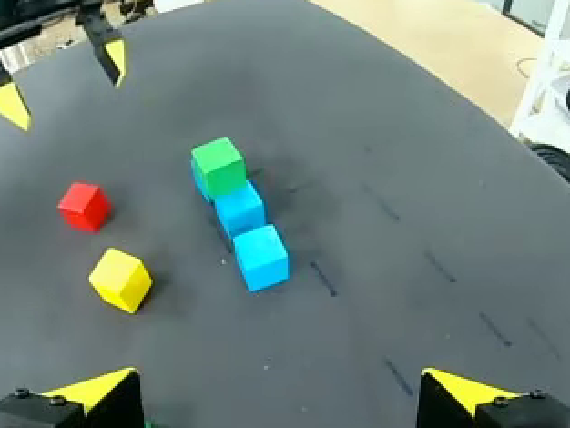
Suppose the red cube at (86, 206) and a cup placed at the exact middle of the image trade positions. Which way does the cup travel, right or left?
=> left
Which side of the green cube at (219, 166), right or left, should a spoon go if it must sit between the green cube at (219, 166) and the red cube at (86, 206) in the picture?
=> left
